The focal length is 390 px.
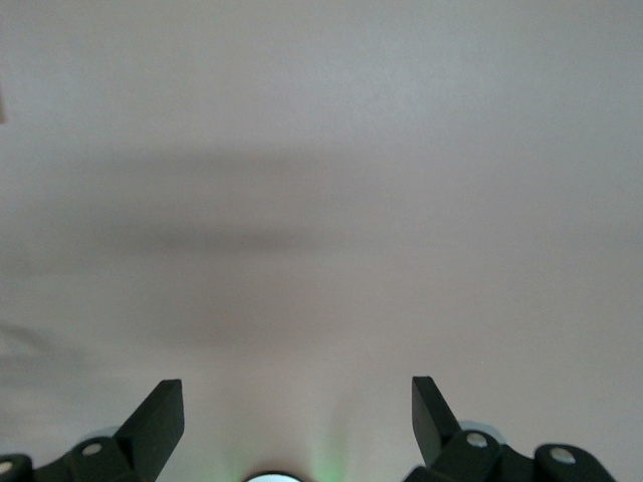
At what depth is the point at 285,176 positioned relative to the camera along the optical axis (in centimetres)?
52.8

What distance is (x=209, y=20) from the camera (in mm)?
468

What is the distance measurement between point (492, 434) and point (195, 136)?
26.82 inches

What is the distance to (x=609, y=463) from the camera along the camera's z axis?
0.691m

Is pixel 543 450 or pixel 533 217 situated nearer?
pixel 543 450

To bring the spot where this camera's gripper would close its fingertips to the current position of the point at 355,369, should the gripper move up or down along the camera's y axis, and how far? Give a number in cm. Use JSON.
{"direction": "down", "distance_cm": 14.4}

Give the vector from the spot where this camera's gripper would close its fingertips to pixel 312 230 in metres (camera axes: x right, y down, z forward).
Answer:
(-0.005, -0.077, 0.389)

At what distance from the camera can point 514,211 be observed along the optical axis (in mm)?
545

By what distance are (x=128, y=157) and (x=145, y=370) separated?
340 millimetres

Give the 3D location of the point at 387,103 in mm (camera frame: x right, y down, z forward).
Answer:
(81, -179, 499)

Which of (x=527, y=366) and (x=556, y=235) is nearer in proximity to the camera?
(x=556, y=235)

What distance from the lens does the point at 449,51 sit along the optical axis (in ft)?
1.576

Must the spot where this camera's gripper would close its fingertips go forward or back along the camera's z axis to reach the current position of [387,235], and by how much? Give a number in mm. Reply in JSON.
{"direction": "forward", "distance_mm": 392}

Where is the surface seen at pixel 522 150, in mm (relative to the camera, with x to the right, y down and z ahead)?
(267, -124, 518)

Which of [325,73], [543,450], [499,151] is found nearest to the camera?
[543,450]

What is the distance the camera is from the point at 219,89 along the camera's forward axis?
0.493 m

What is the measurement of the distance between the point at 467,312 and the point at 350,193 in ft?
0.858

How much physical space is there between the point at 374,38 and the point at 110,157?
0.377 m

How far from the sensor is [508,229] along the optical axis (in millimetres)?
553

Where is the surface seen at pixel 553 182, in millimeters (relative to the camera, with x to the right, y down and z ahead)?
(316, -83, 532)

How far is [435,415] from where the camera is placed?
0.119 m

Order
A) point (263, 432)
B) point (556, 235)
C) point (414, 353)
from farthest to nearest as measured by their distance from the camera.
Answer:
point (263, 432) > point (414, 353) > point (556, 235)

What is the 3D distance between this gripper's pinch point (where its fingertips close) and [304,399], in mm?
522

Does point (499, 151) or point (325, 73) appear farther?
point (499, 151)

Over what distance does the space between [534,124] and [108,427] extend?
2.687ft

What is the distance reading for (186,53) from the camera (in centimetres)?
47.9

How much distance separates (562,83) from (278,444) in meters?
0.700
